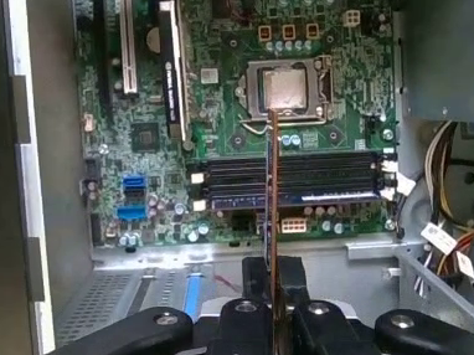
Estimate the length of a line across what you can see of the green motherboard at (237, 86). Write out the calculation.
Actual size ~ 24.6 cm
Edges: (80, 90), (393, 83)
Size in the image = sqrt((393 - 80)**2 + (90 - 83)**2) = 313 px
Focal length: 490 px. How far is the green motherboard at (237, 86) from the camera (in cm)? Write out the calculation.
Depth = focal length * actual size / size in the image = 490 * 24.6 / 313 = 38.5 cm
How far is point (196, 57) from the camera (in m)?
0.381
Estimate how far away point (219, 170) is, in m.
0.381
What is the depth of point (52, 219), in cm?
31.2
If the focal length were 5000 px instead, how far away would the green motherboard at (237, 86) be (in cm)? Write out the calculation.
Depth = focal length * actual size / size in the image = 5000 * 24.6 / 313 = 393.0 cm
